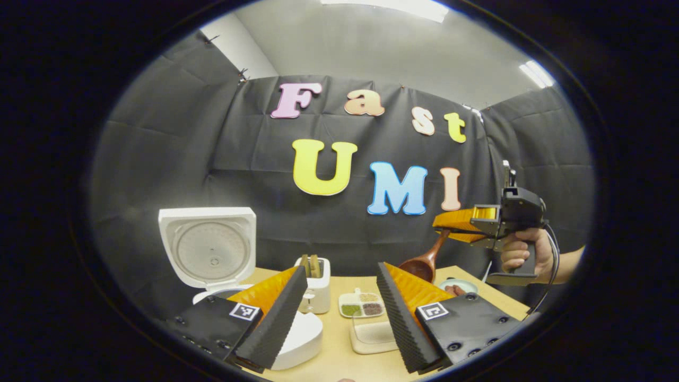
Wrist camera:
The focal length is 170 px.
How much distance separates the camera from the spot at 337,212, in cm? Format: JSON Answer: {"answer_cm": 94.8}
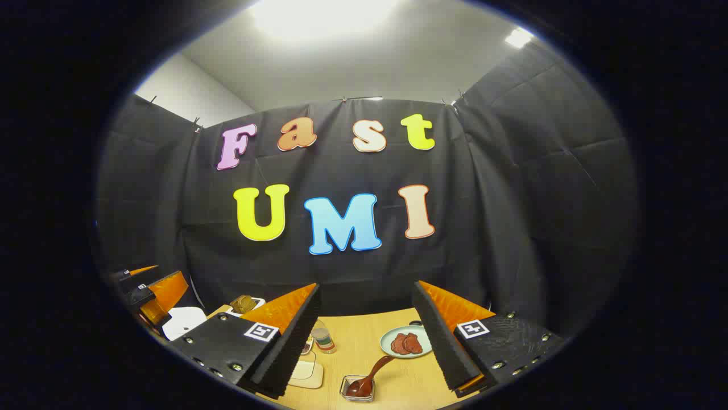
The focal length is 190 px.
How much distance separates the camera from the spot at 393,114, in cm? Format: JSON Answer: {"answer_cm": 113.4}
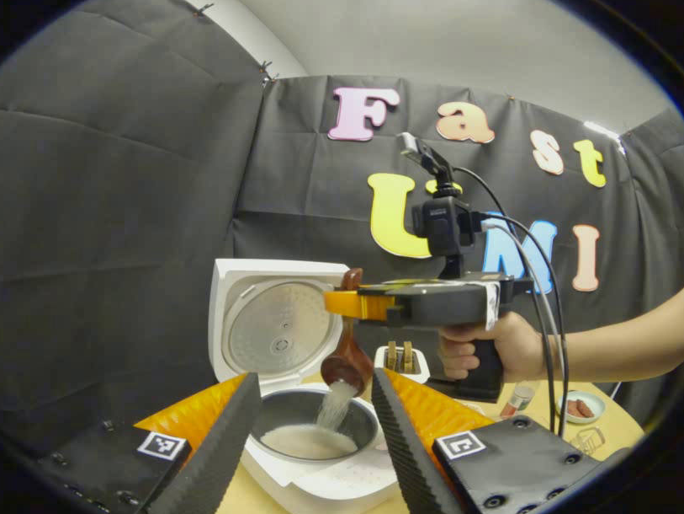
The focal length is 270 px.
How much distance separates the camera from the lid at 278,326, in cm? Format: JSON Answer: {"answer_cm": 41.6}
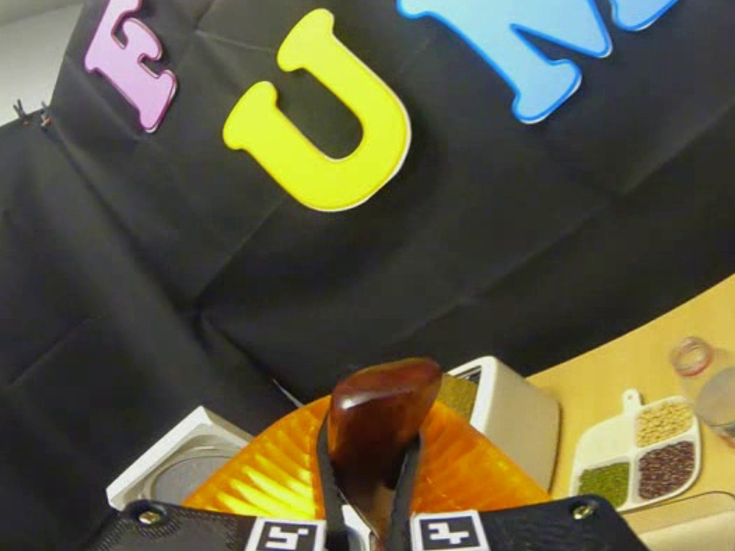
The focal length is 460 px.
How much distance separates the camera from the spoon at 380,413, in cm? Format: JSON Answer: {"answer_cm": 10.5}
